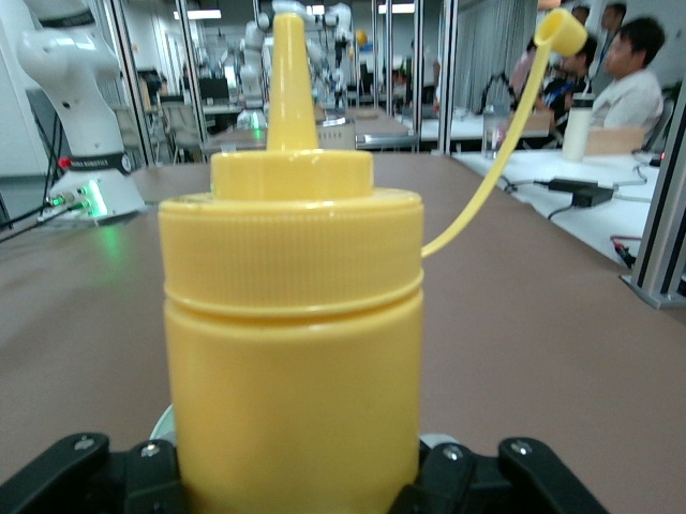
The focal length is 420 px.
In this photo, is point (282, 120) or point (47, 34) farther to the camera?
point (47, 34)

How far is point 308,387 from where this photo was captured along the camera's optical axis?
74 millimetres

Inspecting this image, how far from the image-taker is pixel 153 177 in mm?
1400

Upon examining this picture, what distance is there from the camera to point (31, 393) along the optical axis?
417mm

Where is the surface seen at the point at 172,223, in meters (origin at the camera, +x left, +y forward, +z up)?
(0.032, 0.076, 0.007)

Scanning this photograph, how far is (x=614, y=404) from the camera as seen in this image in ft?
1.23

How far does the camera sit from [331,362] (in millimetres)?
74

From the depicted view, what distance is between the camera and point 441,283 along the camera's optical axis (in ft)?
2.01

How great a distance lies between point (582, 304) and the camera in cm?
53.9

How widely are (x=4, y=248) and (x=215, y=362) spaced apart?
97.6 centimetres

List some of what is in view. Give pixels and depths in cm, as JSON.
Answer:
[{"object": "bottle", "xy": [292, 353], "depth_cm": 7.2}]

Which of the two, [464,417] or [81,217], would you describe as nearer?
[464,417]

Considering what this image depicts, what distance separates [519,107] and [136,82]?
1.70 metres

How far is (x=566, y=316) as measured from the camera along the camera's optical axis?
0.52 metres

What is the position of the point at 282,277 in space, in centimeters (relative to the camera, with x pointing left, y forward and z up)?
(1.1, 7.1, -0.3)

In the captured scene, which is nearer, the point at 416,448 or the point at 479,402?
the point at 416,448

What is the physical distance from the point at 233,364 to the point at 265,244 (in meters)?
0.02

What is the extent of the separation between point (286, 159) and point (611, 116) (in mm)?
2362
